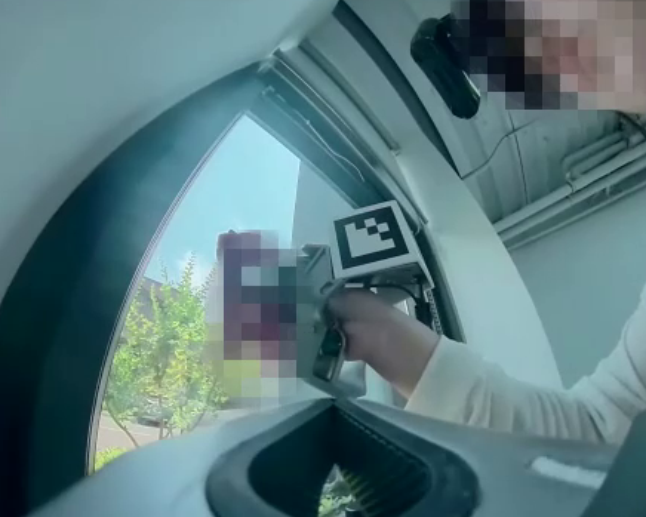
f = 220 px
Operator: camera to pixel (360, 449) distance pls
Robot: 0.071 meters
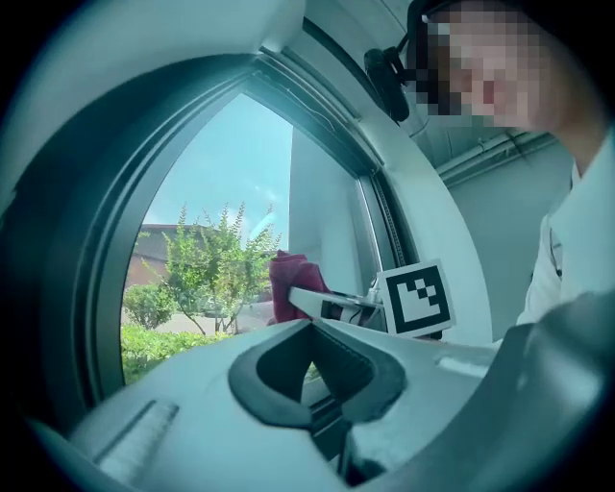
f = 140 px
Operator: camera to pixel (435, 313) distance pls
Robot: 0.095 meters
